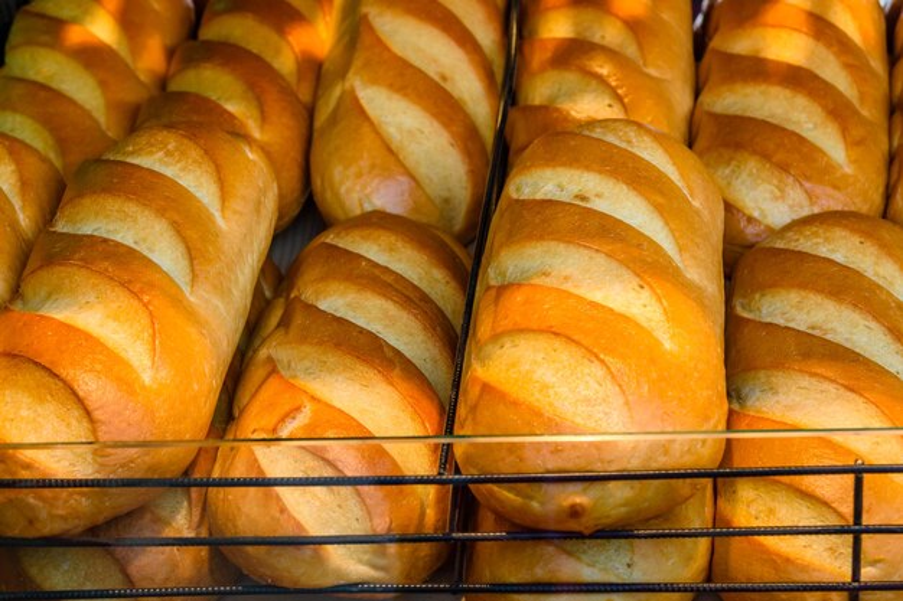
the golden brown loaf seen at <597, 325> width across: 11.2 cm.
the golden brown loaf seen at <597, 325> depth from viewpoint: 77.3 cm.
